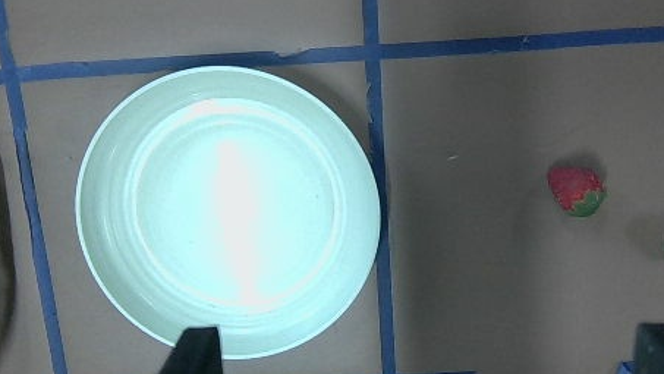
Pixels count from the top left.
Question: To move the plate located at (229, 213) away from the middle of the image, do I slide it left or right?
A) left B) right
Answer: A) left

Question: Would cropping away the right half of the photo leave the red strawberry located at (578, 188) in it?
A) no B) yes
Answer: A) no

